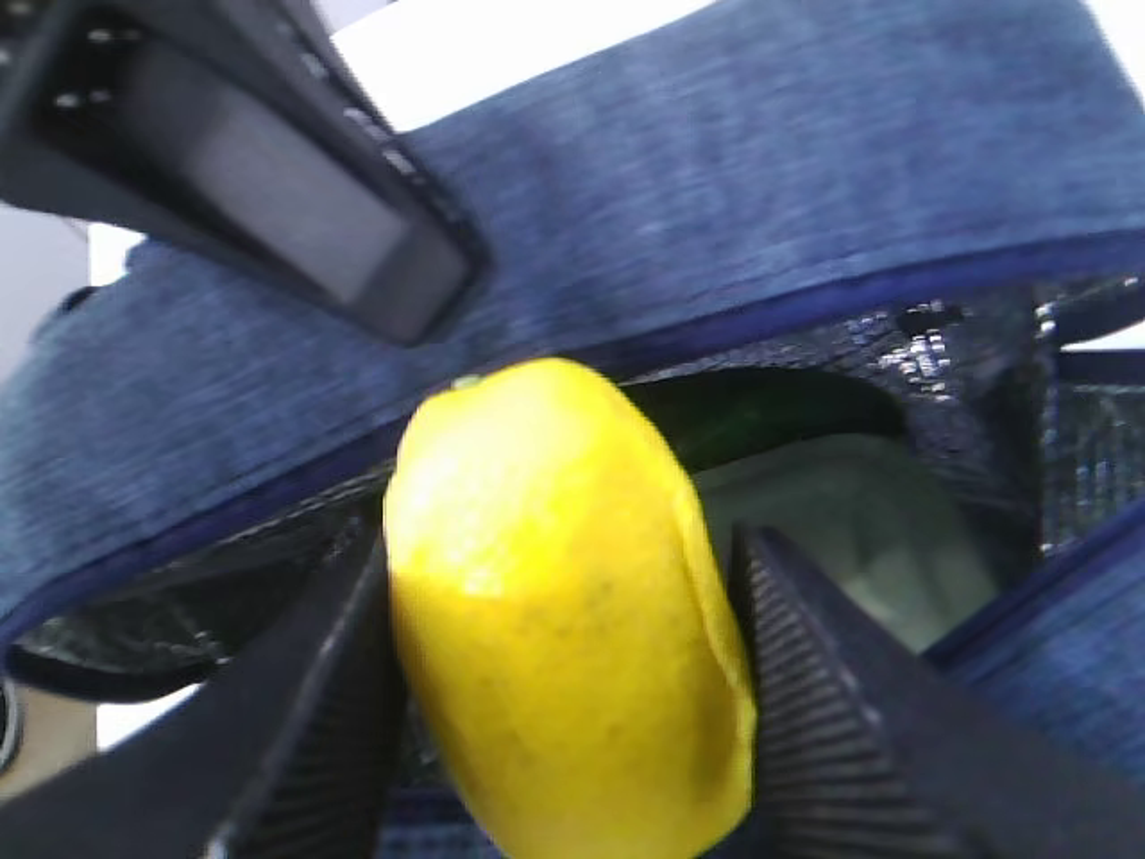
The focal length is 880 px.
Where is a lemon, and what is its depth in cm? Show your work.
Location: (566, 634)
Edges: (406, 671), (719, 574)
Size in pixels = √((719 − 406)² + (671 − 574)²) = 328 px
True size ≈ 3.8 cm
Distance from the camera = focal length × true size ÷ size in pixels = 880 × 3.8 ÷ 328 = 10.2 cm
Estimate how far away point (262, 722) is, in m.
0.074
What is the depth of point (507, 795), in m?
0.101
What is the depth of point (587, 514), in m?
0.098
